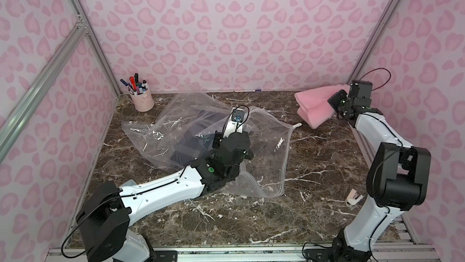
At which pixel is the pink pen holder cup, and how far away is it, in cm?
(145, 101), 110.4 cm
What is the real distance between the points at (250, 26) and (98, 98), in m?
0.757
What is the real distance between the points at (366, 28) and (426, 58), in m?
0.281
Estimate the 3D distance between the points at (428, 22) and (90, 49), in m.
1.270
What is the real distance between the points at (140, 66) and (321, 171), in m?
0.934
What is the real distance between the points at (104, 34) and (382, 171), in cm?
107.9
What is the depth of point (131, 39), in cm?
104.4
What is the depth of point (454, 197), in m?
0.714
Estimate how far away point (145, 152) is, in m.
0.943
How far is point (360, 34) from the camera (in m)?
1.030
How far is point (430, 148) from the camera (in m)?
0.792
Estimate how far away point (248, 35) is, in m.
1.041
